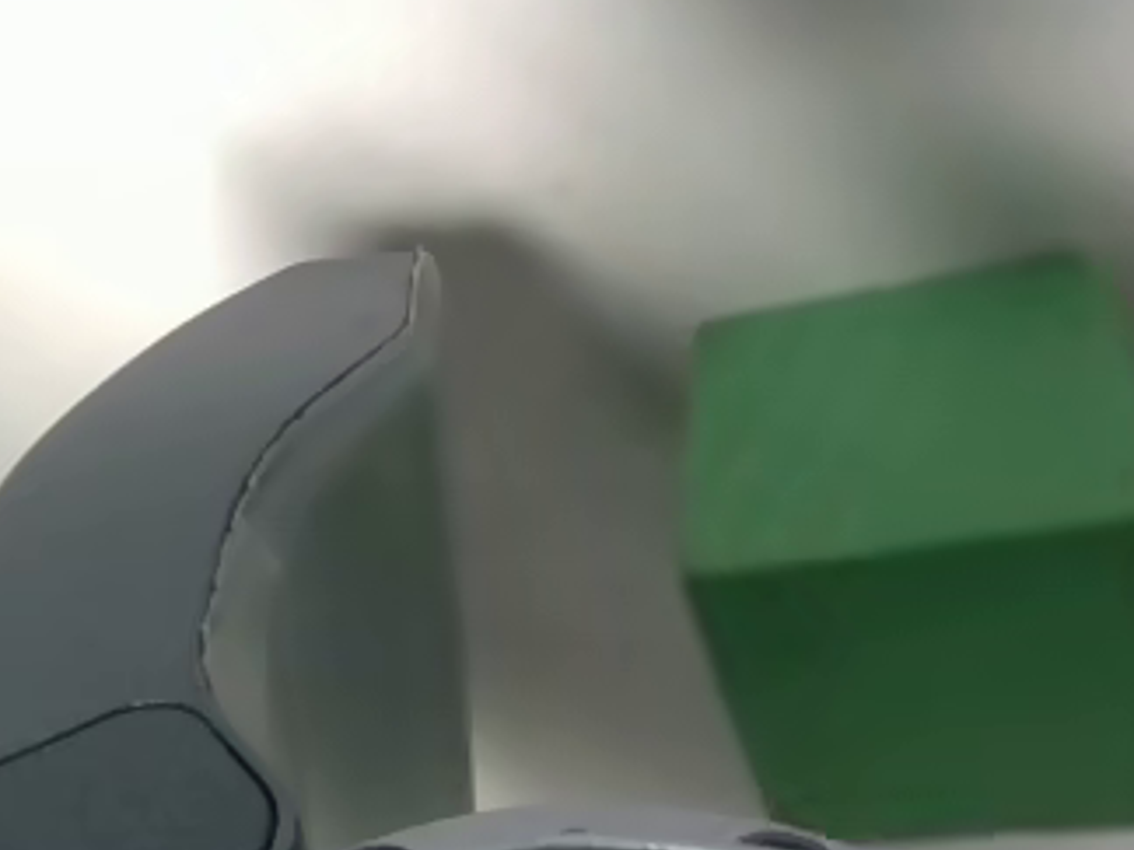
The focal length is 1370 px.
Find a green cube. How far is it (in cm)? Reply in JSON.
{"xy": [929, 568], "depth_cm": 11.4}
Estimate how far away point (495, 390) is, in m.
0.161
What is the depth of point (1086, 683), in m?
0.117
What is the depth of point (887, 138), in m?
0.133
